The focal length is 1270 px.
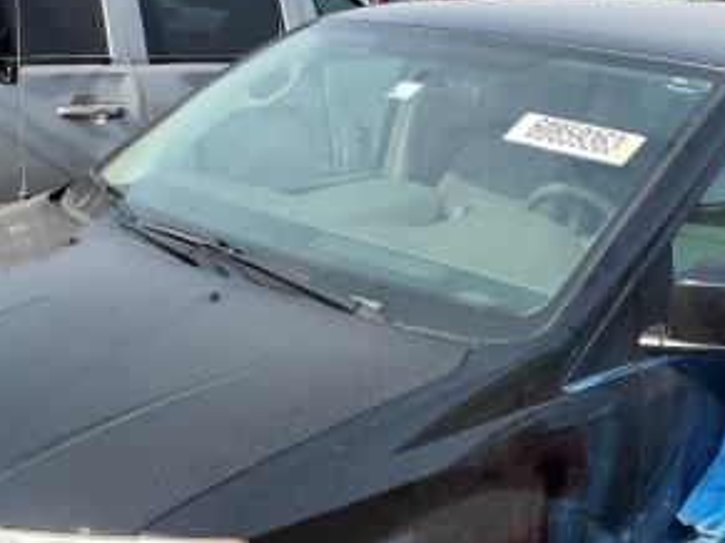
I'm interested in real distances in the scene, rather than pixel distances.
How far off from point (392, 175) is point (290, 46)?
794 millimetres

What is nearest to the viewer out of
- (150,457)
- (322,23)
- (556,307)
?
(150,457)

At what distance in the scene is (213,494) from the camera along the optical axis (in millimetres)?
2019

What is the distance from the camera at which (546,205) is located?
2.82 meters

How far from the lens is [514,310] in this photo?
257 cm

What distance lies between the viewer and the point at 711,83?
9.52 feet

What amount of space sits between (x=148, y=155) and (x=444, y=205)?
948 mm

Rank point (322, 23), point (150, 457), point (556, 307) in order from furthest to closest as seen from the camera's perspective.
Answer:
1. point (322, 23)
2. point (556, 307)
3. point (150, 457)

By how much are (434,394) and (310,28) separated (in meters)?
1.82

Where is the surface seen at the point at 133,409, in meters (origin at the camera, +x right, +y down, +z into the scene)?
(-0.40, 0.24, 2.23)

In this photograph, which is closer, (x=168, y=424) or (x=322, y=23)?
(x=168, y=424)

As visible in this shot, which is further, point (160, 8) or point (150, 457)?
point (160, 8)

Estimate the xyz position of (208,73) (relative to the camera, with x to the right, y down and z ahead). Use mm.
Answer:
(-635, -811, 5313)

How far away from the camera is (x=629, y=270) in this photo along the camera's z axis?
2600 mm

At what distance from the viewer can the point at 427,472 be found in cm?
220

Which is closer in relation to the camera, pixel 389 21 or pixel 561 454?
pixel 561 454

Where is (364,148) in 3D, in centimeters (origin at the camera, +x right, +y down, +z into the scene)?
(1, -32, 333)

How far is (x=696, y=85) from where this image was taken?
9.56 feet

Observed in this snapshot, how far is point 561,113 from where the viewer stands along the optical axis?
9.79 feet

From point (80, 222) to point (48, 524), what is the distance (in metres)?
1.35

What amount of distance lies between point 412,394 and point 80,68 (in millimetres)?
3099

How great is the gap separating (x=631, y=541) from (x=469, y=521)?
21.3 inches

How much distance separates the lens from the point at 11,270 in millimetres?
2894
